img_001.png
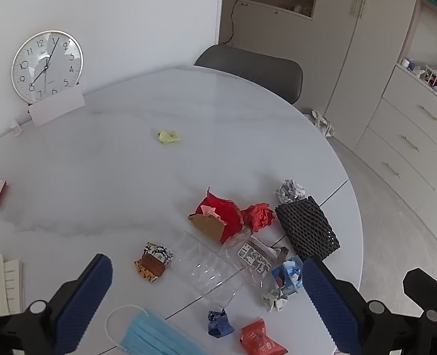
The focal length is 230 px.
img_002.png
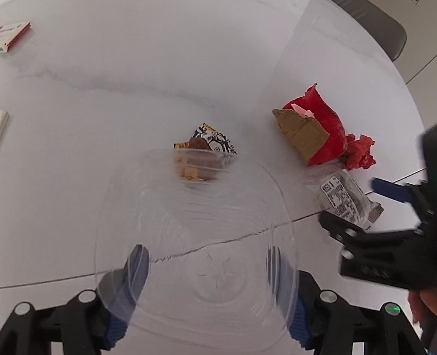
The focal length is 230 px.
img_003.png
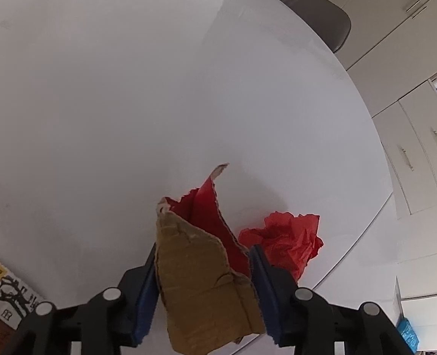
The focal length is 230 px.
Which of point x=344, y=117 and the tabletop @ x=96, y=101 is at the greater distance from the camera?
point x=344, y=117

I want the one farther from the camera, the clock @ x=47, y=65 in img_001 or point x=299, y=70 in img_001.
point x=299, y=70 in img_001

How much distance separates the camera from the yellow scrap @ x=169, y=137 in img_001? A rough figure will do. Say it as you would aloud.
fifty-six centimetres

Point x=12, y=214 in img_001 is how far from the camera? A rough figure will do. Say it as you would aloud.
thirty-eight centimetres

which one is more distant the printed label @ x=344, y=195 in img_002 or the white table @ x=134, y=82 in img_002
the white table

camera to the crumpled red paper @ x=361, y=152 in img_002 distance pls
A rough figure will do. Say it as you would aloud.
twenty-five centimetres

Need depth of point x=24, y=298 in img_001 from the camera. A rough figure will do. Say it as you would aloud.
twenty-seven centimetres

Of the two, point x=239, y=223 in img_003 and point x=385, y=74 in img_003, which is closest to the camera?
point x=239, y=223 in img_003

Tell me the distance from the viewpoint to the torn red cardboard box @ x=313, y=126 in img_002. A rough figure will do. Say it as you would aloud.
twenty-four centimetres

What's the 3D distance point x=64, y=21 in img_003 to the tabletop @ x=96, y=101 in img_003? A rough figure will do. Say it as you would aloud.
fourteen centimetres

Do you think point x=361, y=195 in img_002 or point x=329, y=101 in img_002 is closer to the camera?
point x=361, y=195 in img_002

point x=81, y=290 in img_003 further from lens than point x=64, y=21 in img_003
no

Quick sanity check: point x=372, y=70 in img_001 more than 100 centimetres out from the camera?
yes

